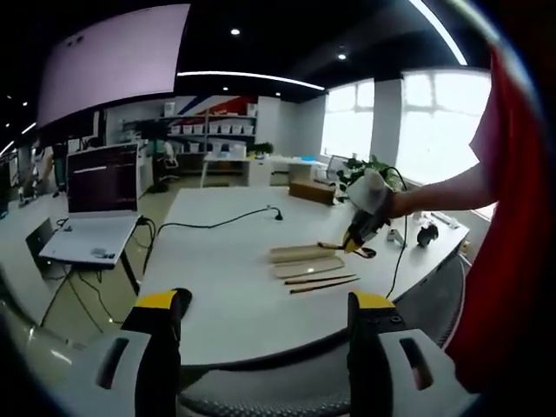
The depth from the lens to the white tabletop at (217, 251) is 59.2 cm.
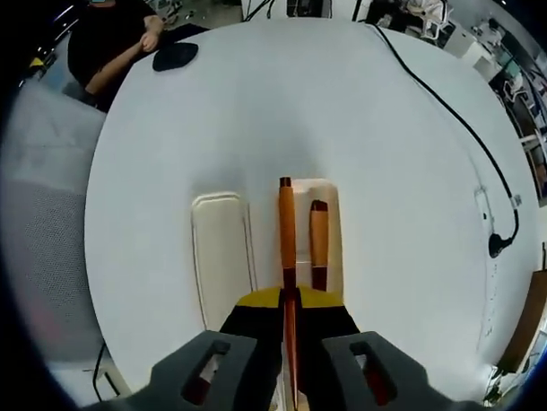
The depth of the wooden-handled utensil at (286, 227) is 12.3 cm.
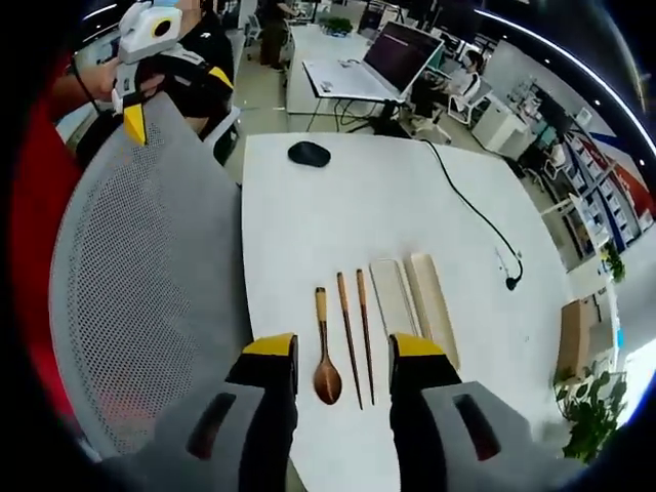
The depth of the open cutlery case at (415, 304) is 36.2 cm.
